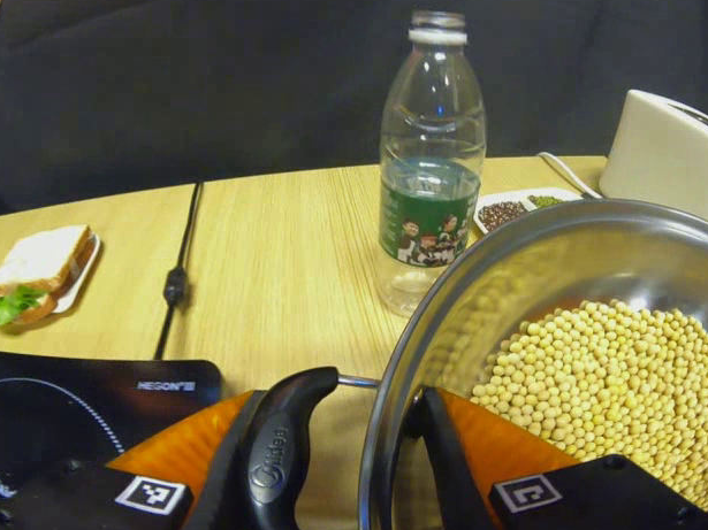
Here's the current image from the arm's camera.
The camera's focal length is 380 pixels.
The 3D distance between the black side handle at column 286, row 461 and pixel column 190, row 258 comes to 29.2 centimeters.
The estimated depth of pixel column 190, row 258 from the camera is 33.8 centimeters.
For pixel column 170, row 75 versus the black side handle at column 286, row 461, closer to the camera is the black side handle at column 286, row 461.
